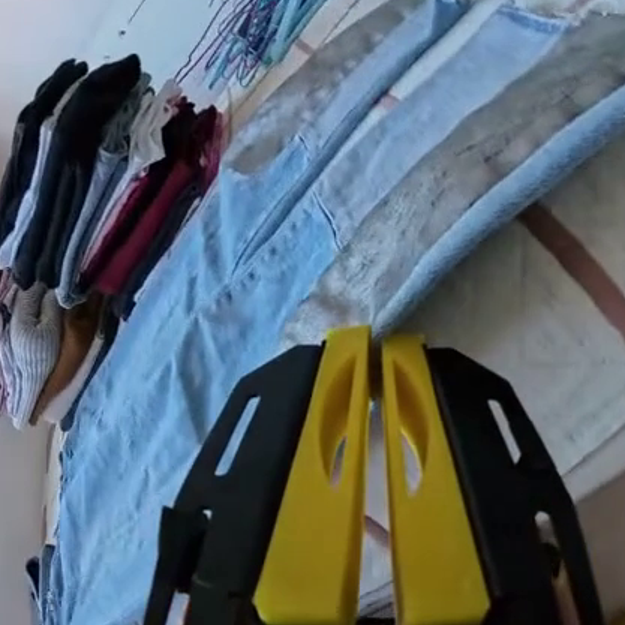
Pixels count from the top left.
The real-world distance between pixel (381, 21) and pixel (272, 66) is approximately 374mm.
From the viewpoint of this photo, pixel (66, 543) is 593mm away.
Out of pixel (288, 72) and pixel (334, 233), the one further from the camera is pixel (288, 72).
